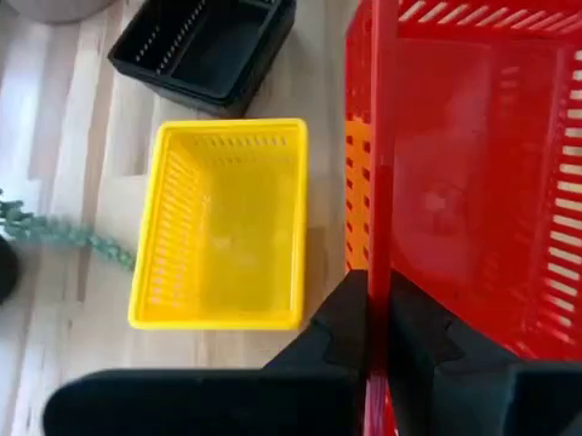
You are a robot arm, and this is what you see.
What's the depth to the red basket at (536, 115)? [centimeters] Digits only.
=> 18.3
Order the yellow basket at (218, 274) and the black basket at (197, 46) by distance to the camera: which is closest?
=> yellow basket
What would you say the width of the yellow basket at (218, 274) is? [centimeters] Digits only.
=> 11.8
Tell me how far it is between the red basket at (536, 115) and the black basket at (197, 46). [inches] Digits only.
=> 14.0
